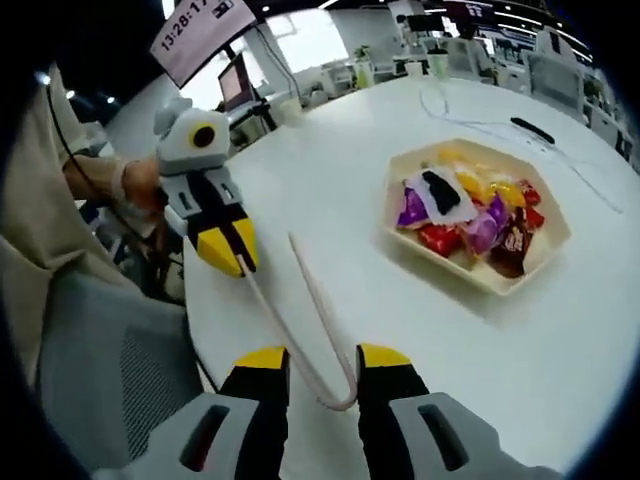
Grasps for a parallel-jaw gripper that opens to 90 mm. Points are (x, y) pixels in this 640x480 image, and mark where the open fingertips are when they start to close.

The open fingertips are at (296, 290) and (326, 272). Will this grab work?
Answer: Yes

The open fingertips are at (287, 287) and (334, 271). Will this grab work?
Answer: Yes

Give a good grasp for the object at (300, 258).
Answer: [[291, 278], [320, 262]]

